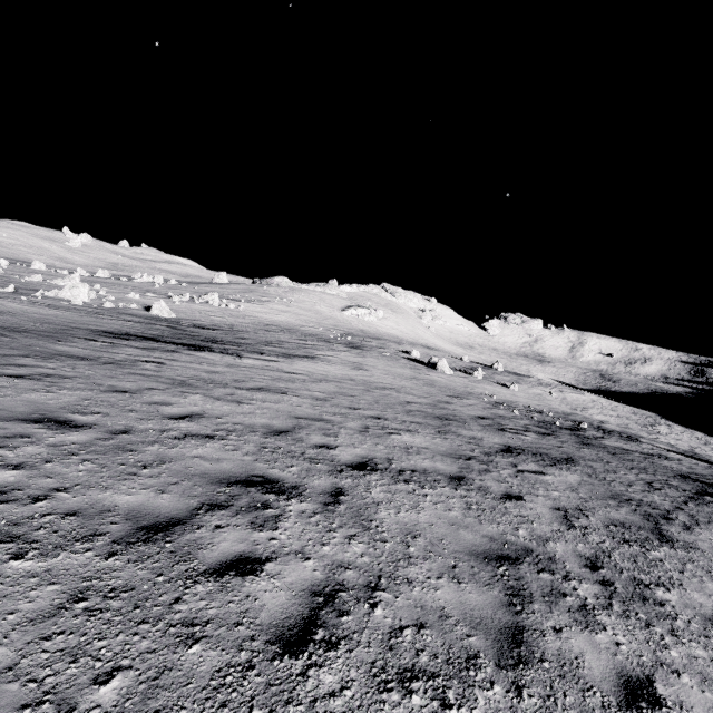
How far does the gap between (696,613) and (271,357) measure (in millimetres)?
17845

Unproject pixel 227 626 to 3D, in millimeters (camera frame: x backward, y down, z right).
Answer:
(-3184, 2413, -1149)

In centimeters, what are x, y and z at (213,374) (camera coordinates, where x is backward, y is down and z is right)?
(-1256, 65, -504)

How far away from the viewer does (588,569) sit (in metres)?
5.38

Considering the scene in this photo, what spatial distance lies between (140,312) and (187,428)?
24114 mm

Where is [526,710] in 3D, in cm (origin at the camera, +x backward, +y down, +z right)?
(-301, 299, 144)

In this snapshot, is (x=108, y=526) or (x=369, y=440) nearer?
(x=108, y=526)

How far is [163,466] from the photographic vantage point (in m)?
5.67

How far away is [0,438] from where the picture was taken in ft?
18.0

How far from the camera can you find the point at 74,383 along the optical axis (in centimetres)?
862

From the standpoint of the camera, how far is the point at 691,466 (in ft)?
49.2

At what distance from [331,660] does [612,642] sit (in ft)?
10.7

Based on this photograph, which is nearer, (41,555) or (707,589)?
(41,555)

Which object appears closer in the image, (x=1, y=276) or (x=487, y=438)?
(x=487, y=438)

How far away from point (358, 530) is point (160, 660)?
278cm

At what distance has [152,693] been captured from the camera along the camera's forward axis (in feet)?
8.36

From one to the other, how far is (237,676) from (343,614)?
114 cm

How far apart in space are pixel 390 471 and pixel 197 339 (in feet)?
54.4

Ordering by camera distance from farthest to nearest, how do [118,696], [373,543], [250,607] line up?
[373,543] > [250,607] > [118,696]

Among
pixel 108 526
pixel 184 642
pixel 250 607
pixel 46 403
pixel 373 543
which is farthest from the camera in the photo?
pixel 46 403

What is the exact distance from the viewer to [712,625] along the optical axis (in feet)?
15.5

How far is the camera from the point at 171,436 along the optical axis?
684cm

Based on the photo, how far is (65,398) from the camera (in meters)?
7.61
